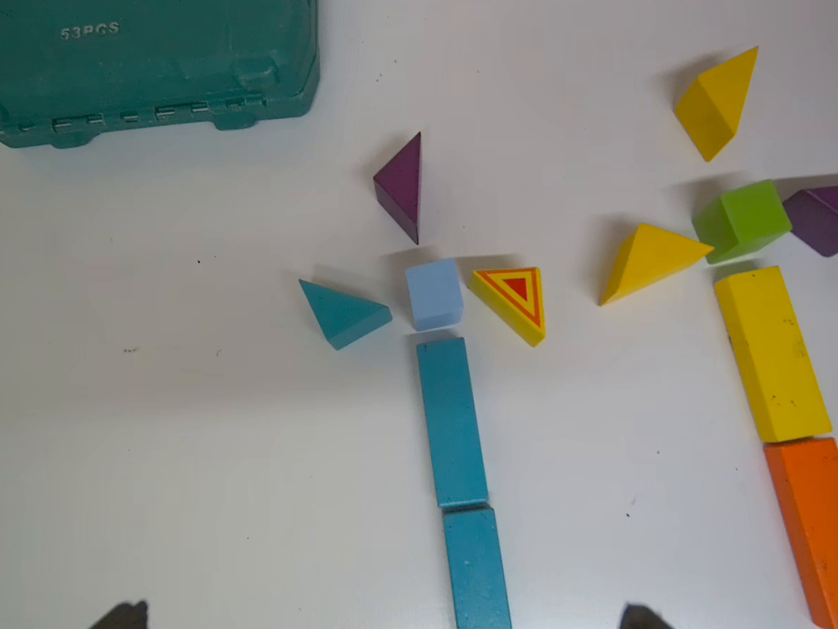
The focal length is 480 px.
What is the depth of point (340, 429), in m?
0.295
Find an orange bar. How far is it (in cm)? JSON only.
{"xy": [835, 564], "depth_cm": 24.4}
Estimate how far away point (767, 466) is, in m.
0.267
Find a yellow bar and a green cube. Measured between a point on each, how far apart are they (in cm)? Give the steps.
Yellow bar: at (769, 351), depth ~ 26.5 cm
Green cube: at (741, 221), depth ~ 26.3 cm
Difference across the image ~ 6.9 cm
Depth difference = 26.5 - 26.3 = 0.2 cm
Total distance = sqrt(difference across the image**2 + depth difference**2) = sqrt(6.9**2 + 0.2**2) = 6.9 cm
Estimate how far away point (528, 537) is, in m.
0.273
